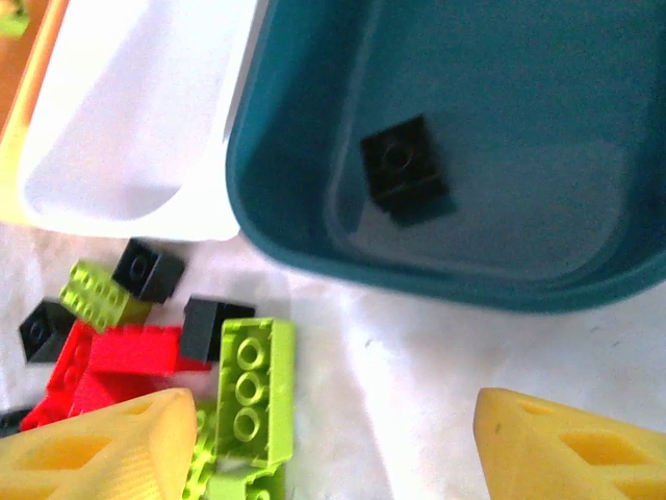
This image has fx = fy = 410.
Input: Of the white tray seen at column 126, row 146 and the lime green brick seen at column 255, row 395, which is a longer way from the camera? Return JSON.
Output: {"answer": "white tray"}
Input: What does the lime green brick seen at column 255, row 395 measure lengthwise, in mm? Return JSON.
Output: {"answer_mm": 64}
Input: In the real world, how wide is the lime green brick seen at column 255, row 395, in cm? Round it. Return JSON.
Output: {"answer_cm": 4}
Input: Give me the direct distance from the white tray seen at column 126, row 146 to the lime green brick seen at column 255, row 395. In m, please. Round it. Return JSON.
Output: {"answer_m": 0.22}
